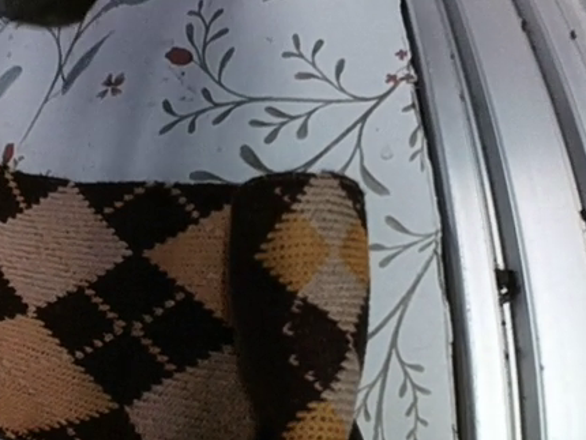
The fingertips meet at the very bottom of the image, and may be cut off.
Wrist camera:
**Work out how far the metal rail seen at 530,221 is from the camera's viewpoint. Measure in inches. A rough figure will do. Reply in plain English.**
Its depth is about 5 inches.

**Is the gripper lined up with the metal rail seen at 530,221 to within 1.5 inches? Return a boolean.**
false

